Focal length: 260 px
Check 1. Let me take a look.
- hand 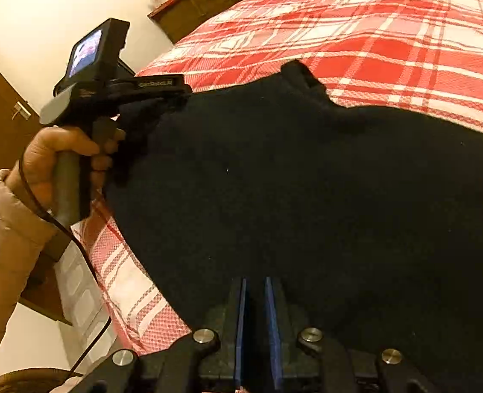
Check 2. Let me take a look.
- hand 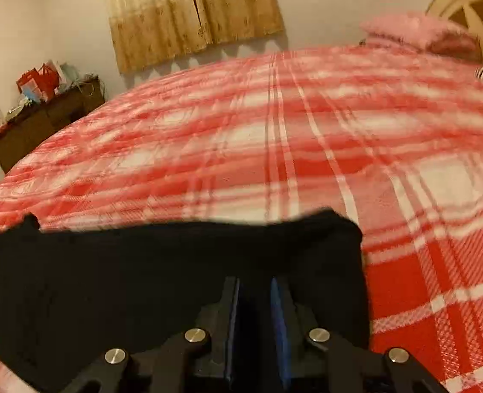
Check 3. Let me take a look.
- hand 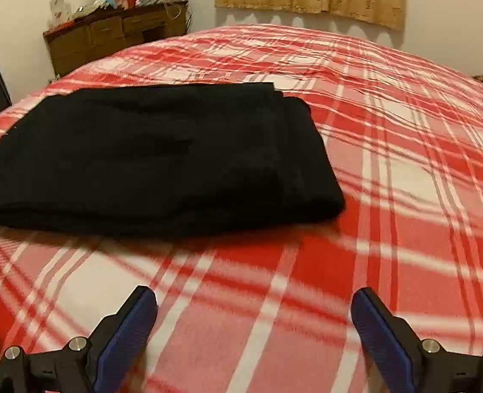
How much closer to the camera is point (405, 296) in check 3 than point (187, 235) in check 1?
6.8 cm.
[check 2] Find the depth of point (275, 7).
169.4 cm.
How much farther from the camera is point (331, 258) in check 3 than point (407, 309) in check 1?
2.7 cm.
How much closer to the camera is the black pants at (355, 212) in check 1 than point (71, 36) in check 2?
178.4 cm.
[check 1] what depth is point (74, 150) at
19.4 cm.
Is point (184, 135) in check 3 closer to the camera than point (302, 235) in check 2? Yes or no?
No.
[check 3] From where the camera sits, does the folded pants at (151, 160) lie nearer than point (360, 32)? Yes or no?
Yes.
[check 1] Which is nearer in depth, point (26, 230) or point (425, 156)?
Point (425, 156).
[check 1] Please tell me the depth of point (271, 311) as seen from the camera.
9.2 cm.
